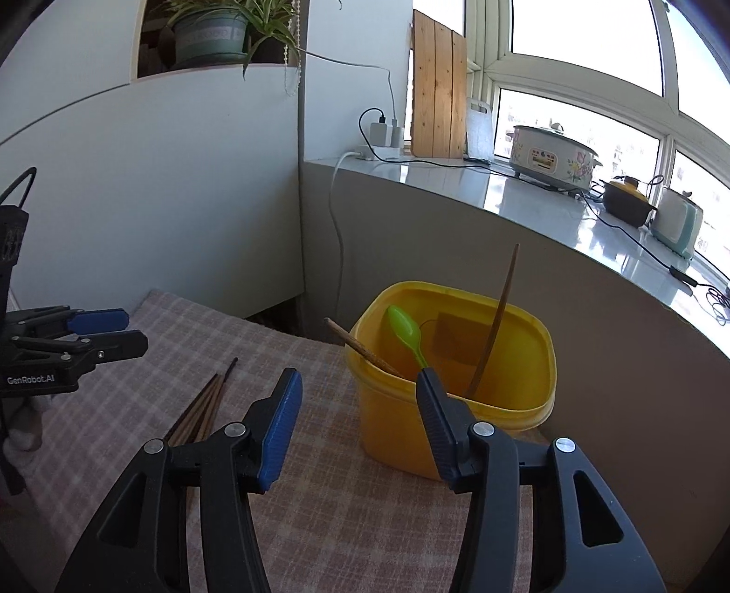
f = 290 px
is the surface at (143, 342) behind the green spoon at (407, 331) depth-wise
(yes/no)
No.
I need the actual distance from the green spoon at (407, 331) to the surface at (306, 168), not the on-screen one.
~16.3 inches.
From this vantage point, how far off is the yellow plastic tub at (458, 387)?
~10.3 inches.
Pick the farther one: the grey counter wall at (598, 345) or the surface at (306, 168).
The surface at (306, 168).
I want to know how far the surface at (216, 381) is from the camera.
~11.4 inches.
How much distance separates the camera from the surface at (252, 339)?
~14.0 inches.
